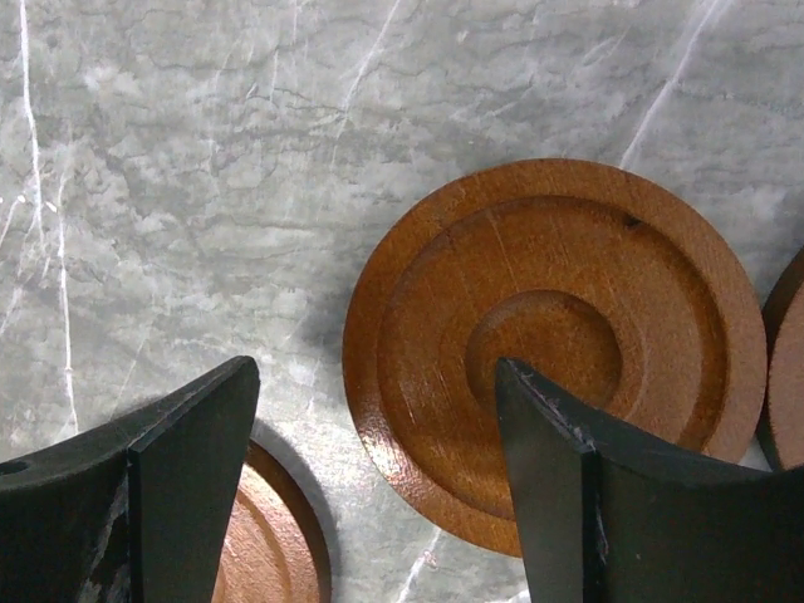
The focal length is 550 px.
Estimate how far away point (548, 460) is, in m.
0.10
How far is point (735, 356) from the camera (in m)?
0.13
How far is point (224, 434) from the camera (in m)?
0.12
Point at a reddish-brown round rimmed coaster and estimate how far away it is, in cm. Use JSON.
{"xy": [553, 266], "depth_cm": 14.4}
